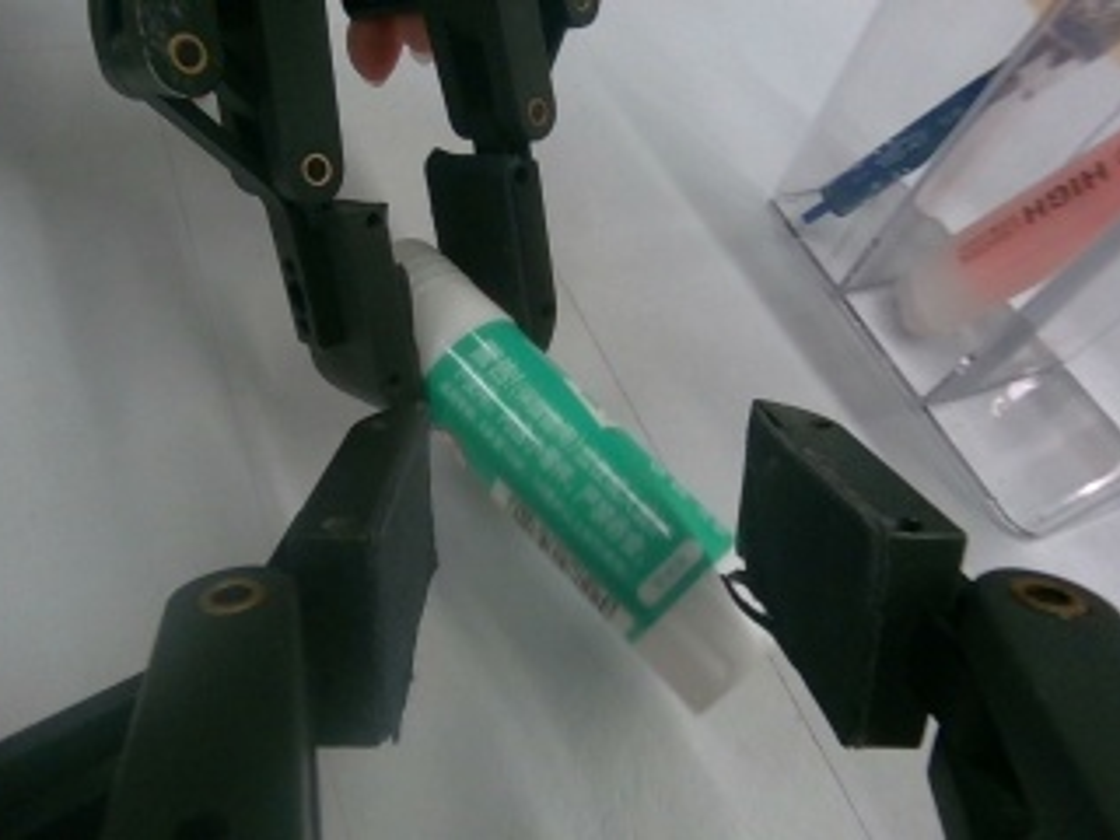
In the real world, how long is the green glue stick @ column 579, row 484?
(A) 52.8 cm
(B) 7.7 cm
(C) 14.6 cm
(D) 27.8 cm
B
I'm trying to figure out if the orange marker @ column 1009, row 253 or the green glue stick @ column 579, row 484 is closer to the camera. Which?
(A) the green glue stick
(B) the orange marker
A
Tell me the width of the green glue stick @ column 579, row 484 in the real world.
(A) 2.2 cm
(B) 4.4 cm
A
